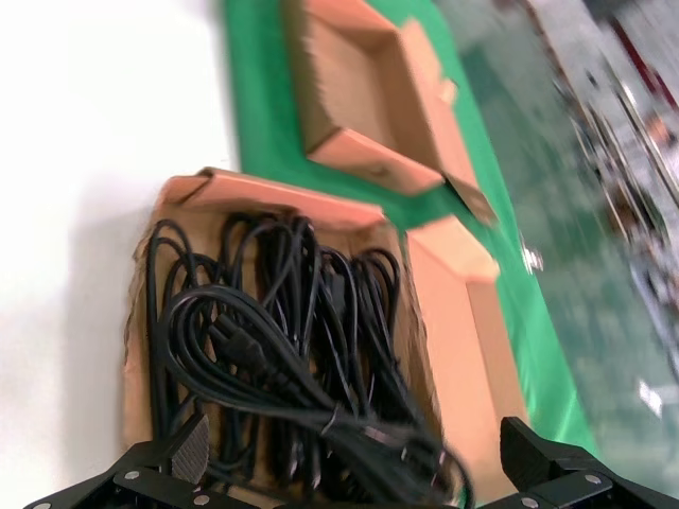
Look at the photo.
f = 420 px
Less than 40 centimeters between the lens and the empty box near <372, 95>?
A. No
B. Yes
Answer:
A. No
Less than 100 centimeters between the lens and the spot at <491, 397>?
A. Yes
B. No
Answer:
A. Yes
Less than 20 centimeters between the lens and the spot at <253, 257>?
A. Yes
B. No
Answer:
B. No
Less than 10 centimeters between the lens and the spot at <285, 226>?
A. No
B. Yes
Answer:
A. No
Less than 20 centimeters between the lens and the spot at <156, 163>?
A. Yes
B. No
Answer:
B. No
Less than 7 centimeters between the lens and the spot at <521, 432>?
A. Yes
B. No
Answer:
B. No
